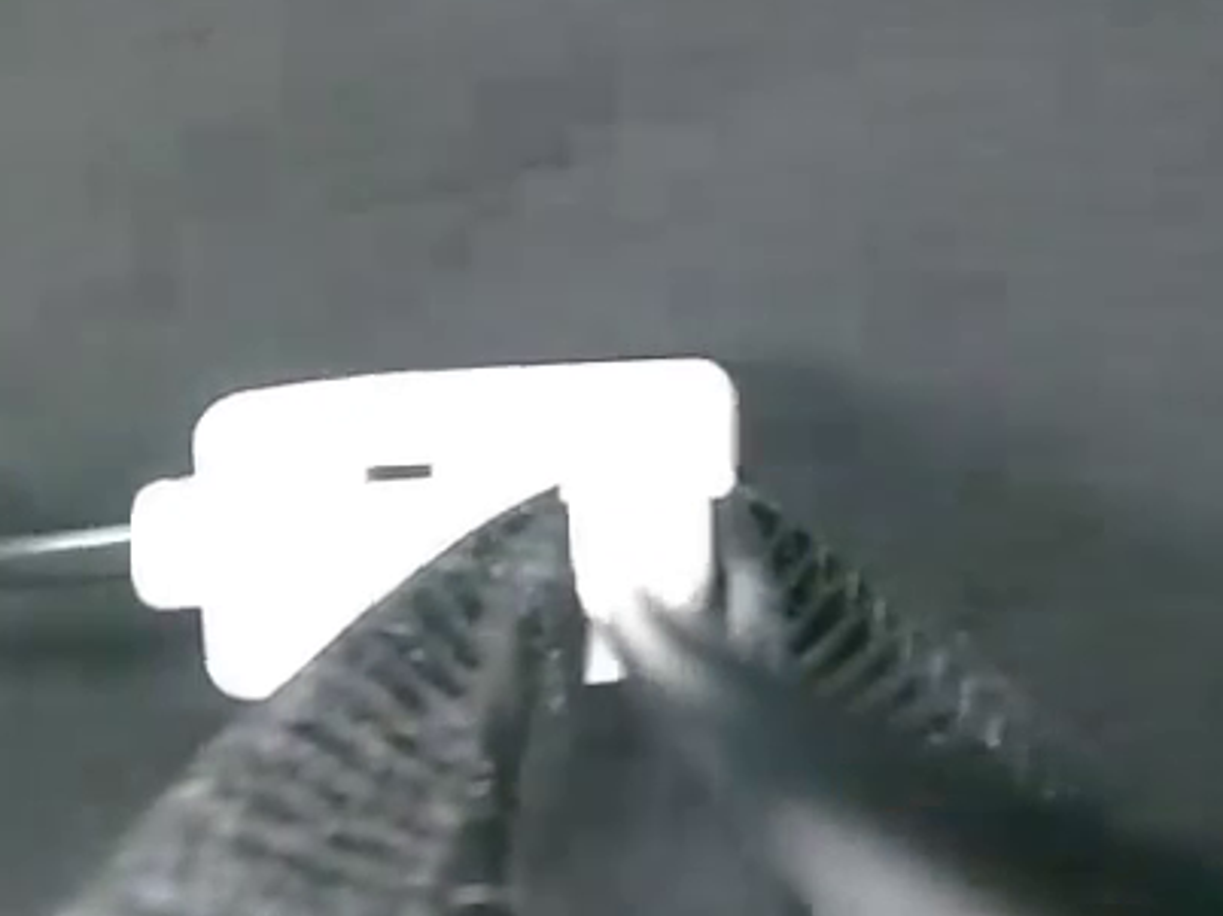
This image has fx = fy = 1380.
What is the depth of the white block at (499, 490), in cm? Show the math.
Actual size ~ 5.9 cm
Opposite edges: (131, 571), (737, 439)
Apparent size = sqrt((737 - 131)**2 + (571 - 439)**2) = 620 px
Depth = focal length * actual size / apparent size = 1380 * 5.9 / 620 = 13.1 cm
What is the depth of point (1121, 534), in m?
0.148
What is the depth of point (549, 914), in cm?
14.8
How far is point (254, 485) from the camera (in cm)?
13.1
